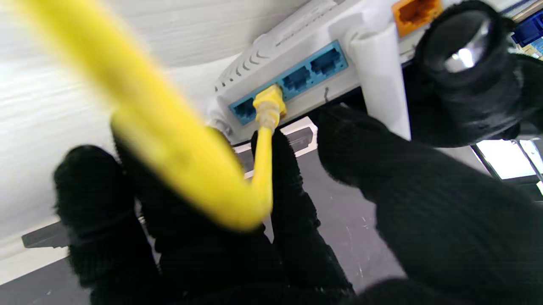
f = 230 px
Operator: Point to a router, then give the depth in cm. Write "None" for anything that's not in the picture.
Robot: (296, 55), 11 cm
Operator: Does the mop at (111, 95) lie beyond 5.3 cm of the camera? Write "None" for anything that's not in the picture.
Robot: None
